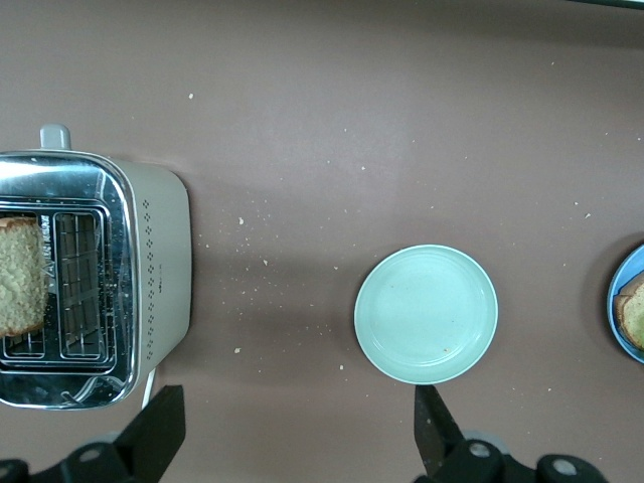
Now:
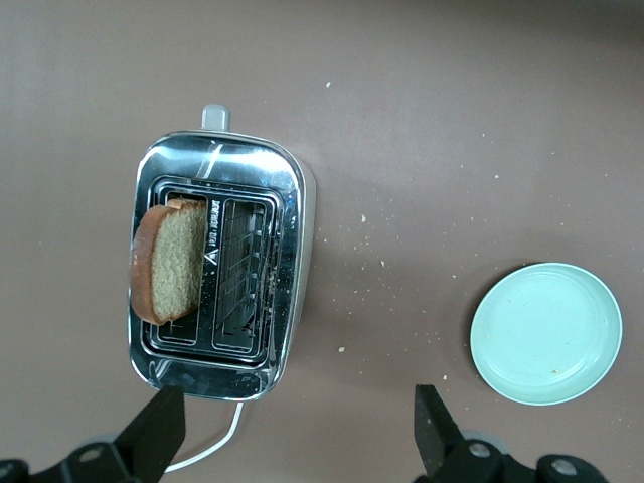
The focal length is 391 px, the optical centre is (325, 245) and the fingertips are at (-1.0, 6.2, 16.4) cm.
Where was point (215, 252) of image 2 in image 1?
[51, 264]
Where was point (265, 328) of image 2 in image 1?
[110, 333]
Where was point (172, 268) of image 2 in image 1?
[4, 284]
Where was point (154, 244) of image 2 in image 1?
out of view
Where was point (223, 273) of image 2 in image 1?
[69, 284]
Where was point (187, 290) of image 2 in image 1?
[34, 305]
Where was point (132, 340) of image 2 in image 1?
out of view
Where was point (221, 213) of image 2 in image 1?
[52, 227]
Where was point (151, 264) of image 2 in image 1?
out of view
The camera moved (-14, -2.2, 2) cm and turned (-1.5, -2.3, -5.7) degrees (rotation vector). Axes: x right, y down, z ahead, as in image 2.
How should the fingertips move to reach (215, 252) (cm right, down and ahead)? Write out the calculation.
Match in image 1: (51, 264)
Lens distortion: small
Corrected for the turn = (51, 264) rotated by (1.5, 2.3, 5.7) degrees = (74, 228)
Shift in x = 74 - 215 = -141 px
Pixels from centre = 74 - 325 = -251 px
Depth = (focal length × move right - pixels from centre × move ahead) / shift = (391 × (-14) - (-251) × 2) / (-141) = (-5474 - (-502)) / (-141) = -4972 / (-141) = 35.3 cm
Right of the camera = (x - centre x) × depth / focal length = (215 - 325) × 35.3 / 391 = -9.9 cm
Down from the camera = (y - centre y) × depth / focal length = (252 - 245) × 35.3 / 391 = 0.6 cm
Offset = (right, down, depth) - fingertips = (-9.9, 0.6, 35.3) - (-1.0, 6.2, 16.4) = (-8.9, -5.6, 18.9) cm
Would closing now pinch that exact spot? no
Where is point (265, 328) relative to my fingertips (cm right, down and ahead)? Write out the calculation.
Match in image 1: (110, 333)
Lens distortion: small
Corrected for the turn = (110, 333) rotated by (1.5, 2.3, 5.7) degrees = (124, 300)
Shift in x = 124 - 265 = -141 px
Pixels from centre = 124 - 325 = -201 px
Depth = (focal length × move right - pixels from centre × move ahead) / shift = (391 × (-14) - (-201) × 2) / (-141) = (-5474 - (-402)) / (-141) = -5072 / (-141) = 36.0 cm
Right of the camera = (x - centre x) × depth / focal length = (265 - 325) × 36.0 / 391 = -5.5 cm
Down from the camera = (y - centre y) × depth / focal length = (328 - 245) × 36.0 / 391 = 7.6 cm
Offset = (right, down, depth) - fingertips = (-5.5, 7.6, 36.0) - (-1.0, 6.2, 16.4) = (-4.5, 1.4, 19.6) cm
Would closing now pinch that exact spot? no
